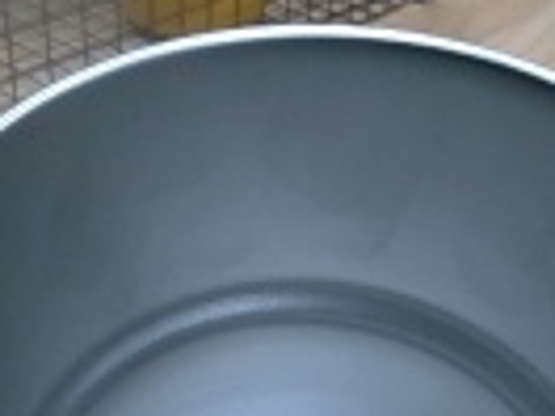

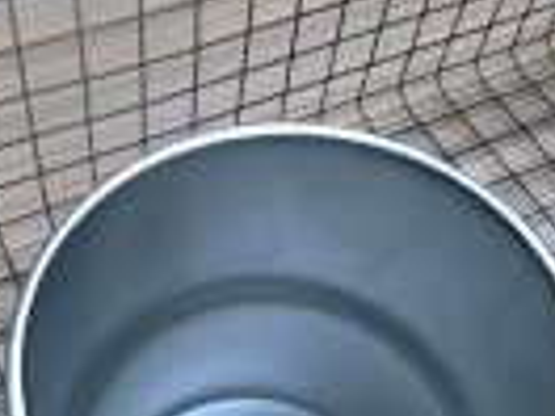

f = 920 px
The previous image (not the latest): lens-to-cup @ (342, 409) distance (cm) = 12
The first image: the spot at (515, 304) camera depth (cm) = 10
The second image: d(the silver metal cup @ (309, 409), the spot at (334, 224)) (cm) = 6
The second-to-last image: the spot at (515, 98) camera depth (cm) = 9
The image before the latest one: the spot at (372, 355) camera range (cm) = 11
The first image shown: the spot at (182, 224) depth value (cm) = 10
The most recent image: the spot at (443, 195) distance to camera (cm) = 14
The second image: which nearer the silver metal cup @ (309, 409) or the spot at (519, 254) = spot at (519, 254)
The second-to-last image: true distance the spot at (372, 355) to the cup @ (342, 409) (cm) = 1
